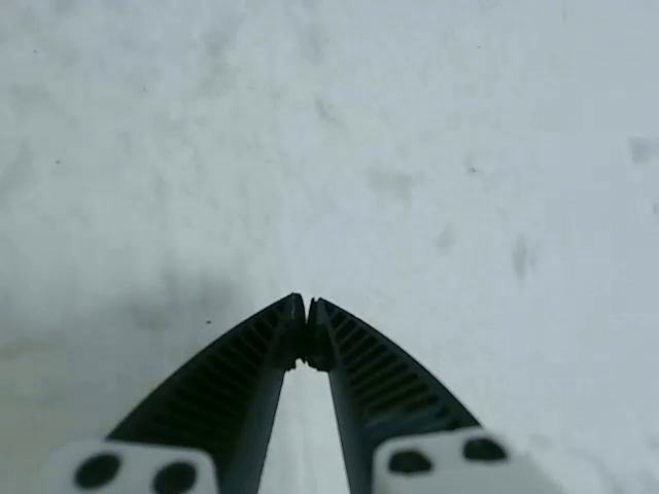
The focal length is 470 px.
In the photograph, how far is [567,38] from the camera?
18.7 centimetres

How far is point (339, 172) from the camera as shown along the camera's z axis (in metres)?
0.147

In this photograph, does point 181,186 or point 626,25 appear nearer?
point 181,186

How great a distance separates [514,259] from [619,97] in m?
0.089

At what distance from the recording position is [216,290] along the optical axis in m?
0.130

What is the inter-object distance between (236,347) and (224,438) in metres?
0.025

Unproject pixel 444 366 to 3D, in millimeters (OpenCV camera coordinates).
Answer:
(38, 40, 148)

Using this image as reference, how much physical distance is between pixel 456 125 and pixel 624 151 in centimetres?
7.7

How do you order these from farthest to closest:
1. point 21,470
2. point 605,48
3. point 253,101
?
point 605,48 > point 253,101 > point 21,470

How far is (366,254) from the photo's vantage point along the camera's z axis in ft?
0.478

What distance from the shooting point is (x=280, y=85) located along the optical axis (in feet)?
0.475

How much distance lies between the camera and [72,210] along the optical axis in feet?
0.399

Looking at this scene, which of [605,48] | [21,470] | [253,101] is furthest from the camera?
[605,48]

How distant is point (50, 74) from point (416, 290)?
0.121 m

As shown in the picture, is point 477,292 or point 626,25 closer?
point 477,292

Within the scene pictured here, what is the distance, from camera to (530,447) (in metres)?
0.154

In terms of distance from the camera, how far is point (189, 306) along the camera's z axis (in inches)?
5.01

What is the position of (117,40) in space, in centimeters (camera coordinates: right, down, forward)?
(-5.7, -5.6, 13.1)

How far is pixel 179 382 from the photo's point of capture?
0.093 meters

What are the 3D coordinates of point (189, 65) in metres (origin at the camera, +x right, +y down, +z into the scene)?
(-0.039, -0.051, 0.137)

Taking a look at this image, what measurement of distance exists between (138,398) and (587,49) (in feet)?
0.673

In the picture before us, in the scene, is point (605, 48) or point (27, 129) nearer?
point (27, 129)
